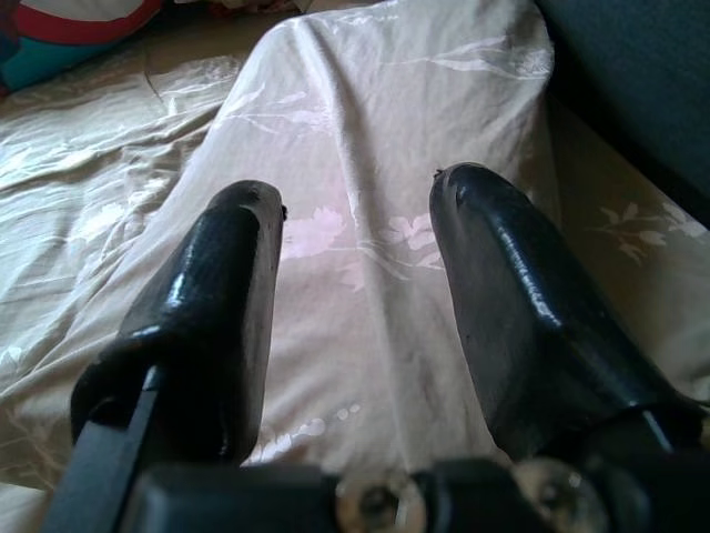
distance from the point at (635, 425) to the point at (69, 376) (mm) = 344
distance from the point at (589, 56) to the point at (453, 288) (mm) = 518
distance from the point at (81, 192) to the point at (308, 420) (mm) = 539
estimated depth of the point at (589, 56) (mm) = 487
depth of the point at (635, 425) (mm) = 63
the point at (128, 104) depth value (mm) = 736
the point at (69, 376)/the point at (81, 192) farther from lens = point at (81, 192)
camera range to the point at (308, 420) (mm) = 249
